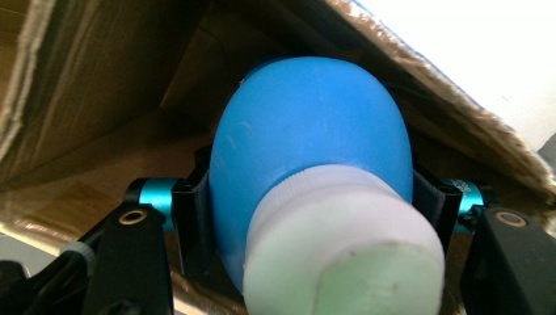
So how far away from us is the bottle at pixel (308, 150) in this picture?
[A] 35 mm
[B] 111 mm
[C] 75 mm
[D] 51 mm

[C] 75 mm

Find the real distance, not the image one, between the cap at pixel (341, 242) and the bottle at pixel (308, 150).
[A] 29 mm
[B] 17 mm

[A] 29 mm

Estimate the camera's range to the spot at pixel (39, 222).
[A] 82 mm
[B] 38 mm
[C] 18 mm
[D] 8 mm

[A] 82 mm

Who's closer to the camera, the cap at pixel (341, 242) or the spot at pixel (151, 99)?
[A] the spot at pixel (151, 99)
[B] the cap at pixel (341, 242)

[B] the cap at pixel (341, 242)

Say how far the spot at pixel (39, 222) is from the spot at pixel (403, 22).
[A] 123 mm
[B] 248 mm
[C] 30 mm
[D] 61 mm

[B] 248 mm

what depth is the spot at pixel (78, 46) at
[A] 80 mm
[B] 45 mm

[A] 80 mm

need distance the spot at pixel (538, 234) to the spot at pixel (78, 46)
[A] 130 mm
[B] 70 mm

[A] 130 mm

